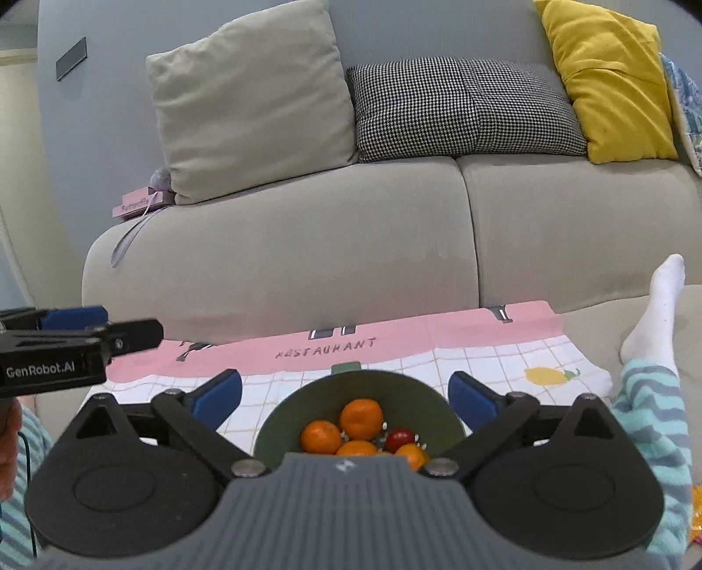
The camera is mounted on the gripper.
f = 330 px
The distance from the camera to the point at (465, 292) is 21.9 inches.
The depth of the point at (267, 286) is 23.4 inches.
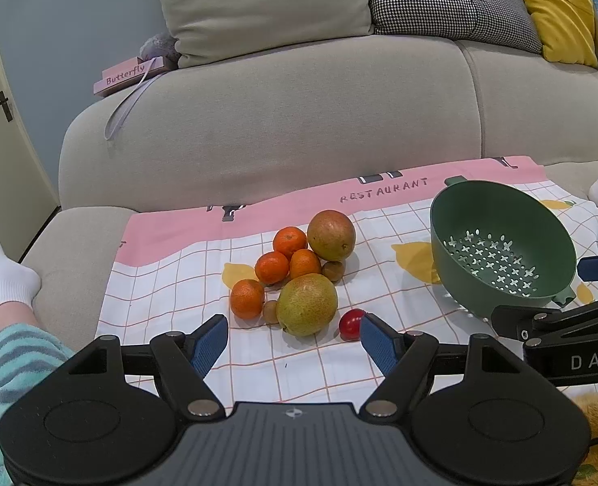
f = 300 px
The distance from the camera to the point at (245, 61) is 19.9 inches.
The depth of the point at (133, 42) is 20.9 inches.
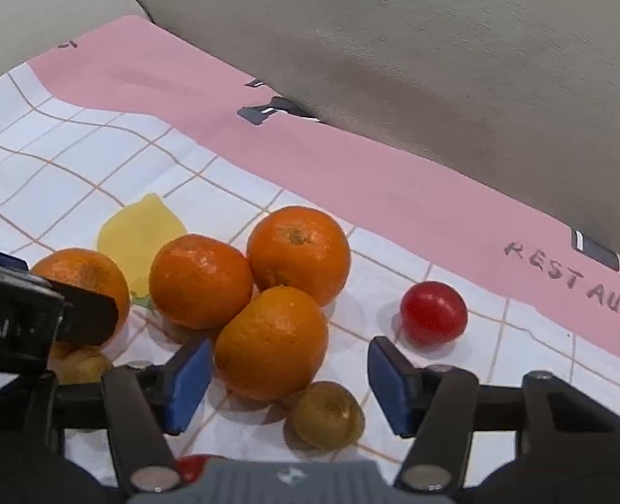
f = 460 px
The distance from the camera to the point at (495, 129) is 12.7 inches.
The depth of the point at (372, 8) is 13.0 inches.
